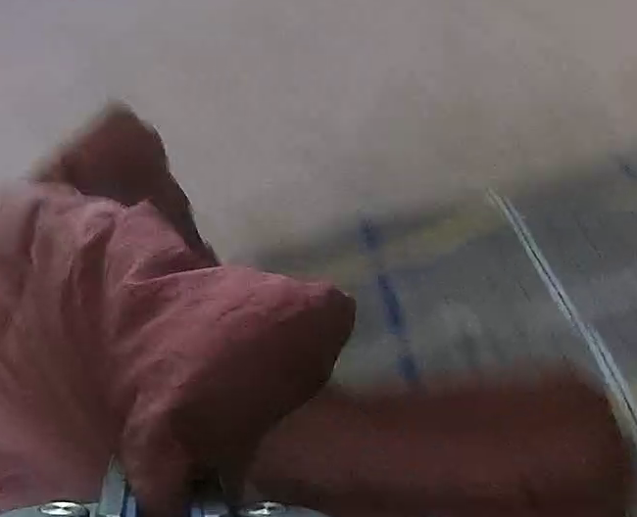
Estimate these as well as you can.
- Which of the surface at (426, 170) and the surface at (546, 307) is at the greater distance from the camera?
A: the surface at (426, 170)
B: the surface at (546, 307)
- A
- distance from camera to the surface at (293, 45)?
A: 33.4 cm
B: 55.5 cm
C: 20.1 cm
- B
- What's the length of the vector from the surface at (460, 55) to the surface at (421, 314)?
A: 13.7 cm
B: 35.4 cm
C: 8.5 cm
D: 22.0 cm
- D
